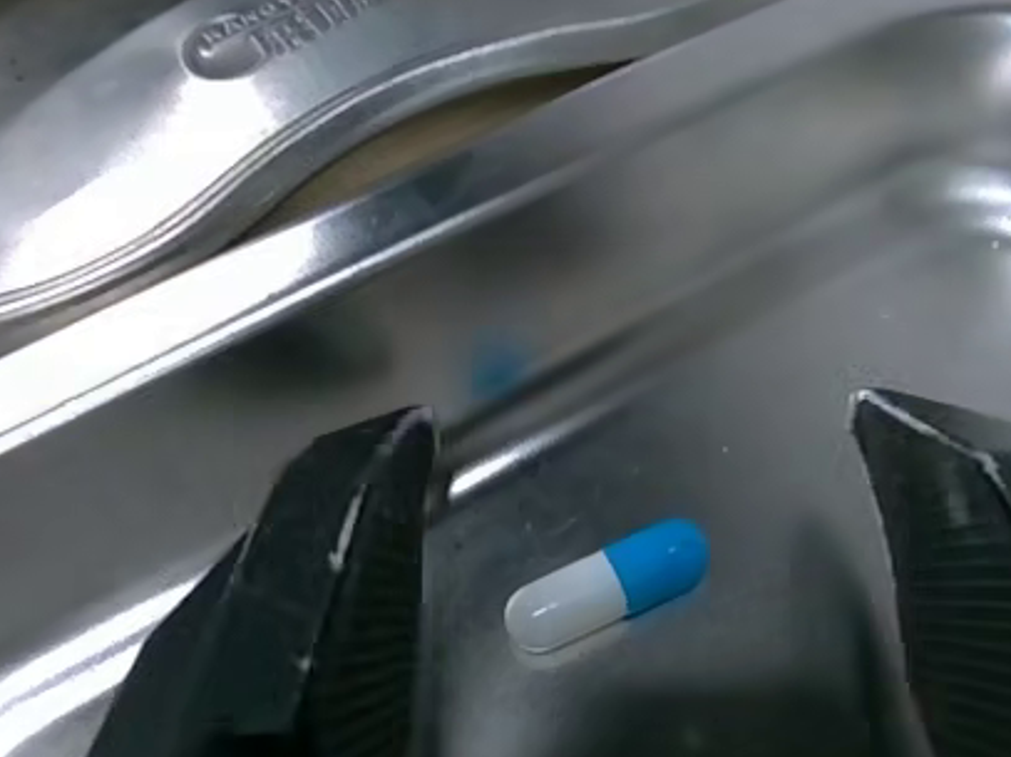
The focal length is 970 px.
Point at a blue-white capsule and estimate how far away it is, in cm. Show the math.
Position in the image: (654, 564)
Edges: (510, 632), (707, 541)
Apparent size = √((707 − 510)² + (632 − 541)²) = 217 px
Real size ≈ 2.5 cm
Depth = focal length × real size / apparent size = 970 × 2.5 / 217 = 11.2 cm
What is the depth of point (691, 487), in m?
0.117
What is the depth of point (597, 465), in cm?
11.9
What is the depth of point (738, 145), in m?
0.122
